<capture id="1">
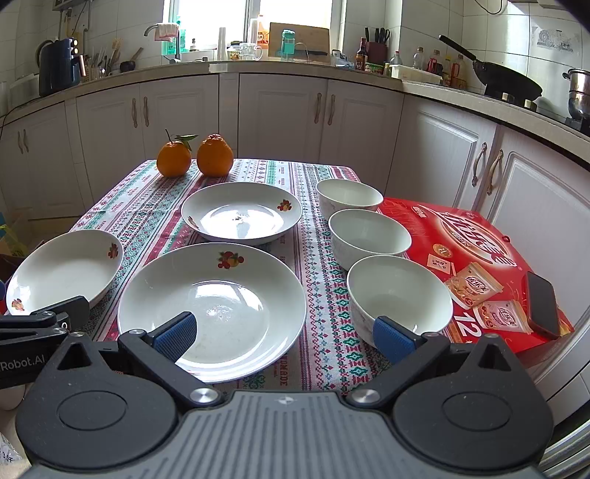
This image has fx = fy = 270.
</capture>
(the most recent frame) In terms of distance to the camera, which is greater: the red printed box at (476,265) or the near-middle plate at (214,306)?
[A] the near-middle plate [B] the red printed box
[B] the red printed box
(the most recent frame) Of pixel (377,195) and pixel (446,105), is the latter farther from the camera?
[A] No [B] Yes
[B] Yes
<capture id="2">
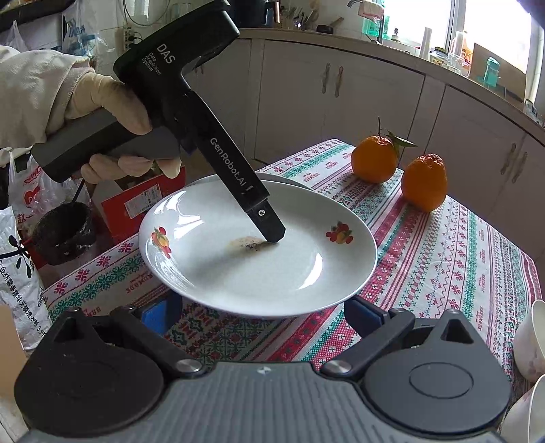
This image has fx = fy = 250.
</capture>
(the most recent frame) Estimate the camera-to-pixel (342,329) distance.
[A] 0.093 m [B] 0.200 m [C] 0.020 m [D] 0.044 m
[B] 0.200 m
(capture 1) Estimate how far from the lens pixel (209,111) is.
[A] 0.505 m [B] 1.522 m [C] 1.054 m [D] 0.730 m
[C] 1.054 m
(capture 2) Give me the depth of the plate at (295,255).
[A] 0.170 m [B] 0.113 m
[A] 0.170 m
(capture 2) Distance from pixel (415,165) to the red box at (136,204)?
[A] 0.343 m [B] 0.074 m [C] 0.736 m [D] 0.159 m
[C] 0.736 m
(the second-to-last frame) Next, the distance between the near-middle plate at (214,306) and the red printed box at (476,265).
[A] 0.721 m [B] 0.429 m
[B] 0.429 m
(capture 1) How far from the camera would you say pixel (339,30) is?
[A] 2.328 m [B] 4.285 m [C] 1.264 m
[C] 1.264 m
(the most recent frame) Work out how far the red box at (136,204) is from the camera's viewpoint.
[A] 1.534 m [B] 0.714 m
[B] 0.714 m
